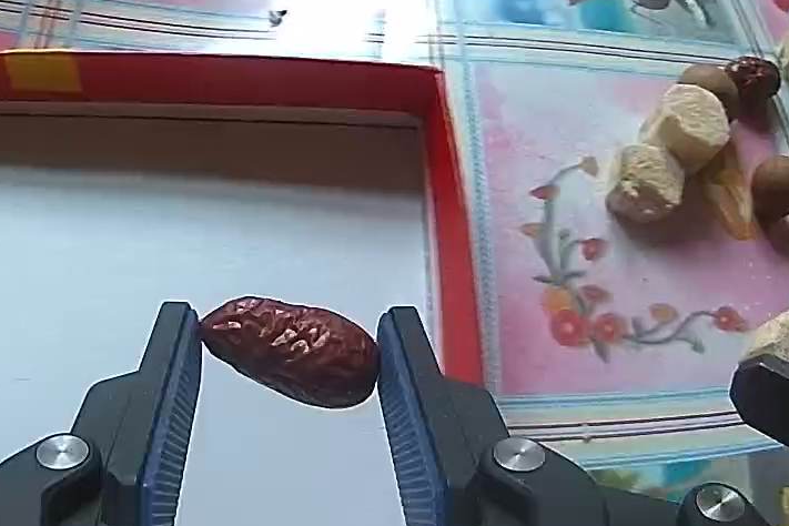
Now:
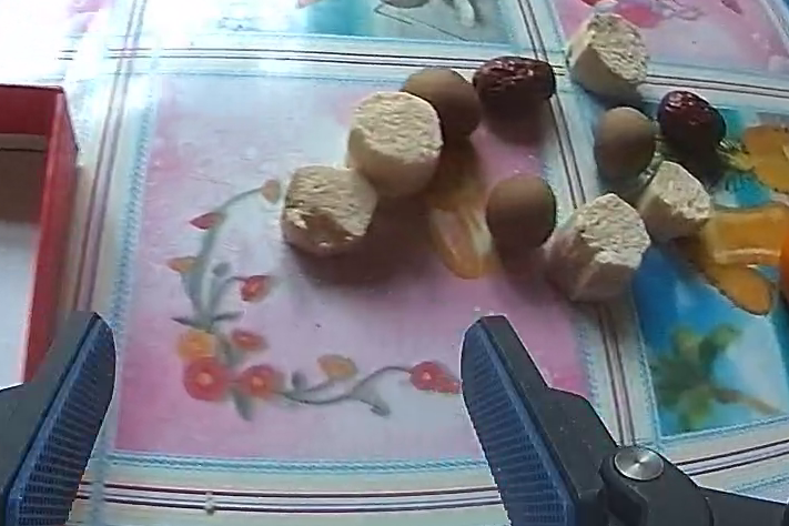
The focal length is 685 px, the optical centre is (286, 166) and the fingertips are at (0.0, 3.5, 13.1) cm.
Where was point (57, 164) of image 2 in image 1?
[446, 141]
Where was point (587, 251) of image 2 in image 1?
out of view
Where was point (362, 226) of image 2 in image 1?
[677, 197]
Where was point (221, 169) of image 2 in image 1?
[545, 147]
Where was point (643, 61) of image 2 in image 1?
out of view
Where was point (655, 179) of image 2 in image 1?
out of view
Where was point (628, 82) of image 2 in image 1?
out of view
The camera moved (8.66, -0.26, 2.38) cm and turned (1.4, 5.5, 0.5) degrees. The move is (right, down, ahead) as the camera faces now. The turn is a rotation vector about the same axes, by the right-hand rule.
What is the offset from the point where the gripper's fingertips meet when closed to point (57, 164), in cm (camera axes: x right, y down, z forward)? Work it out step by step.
In image 1: (446, 141)
Lens distortion: small
Corrected for the turn = (446, 141) rotated by (-1.4, -5.5, -0.5) degrees = (378, 157)
Shift in x = 378 - 57 = 321 px
Pixels from centre = 378 - 286 = 92 px
Depth = (focal length · move right - pixels from centre · move ahead) / shift = (685 · 8.66 - 92 · 2.38) / 321 = (5932.1 - 218.96) / 321 = 5713.14 / 321 = 17.8 cm
Right of the camera ≈ -6.2 cm
Down from the camera ≈ 0.0 cm
Offset = (right, down, depth) - fingertips = (-6.2, 0.0, 17.8) - (0.0, 3.5, 13.1) = (-6.2, -3.5, 4.7) cm
Would the fingertips close on that exact spot? no
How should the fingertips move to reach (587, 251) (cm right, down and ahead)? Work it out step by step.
In image 1: out of view, so can't triangulate
Depth ≈ 17.6 cm
Right of the camera ≈ 8.4 cm
Down from the camera ≈ 2.4 cm
Offset = (right, down, depth) - fingertips = (8.4, 2.4, 17.6) - (0.0, 3.5, 13.1) = (8.4, -1.1, 4.5) cm
Would the fingertips close on that exact spot? no
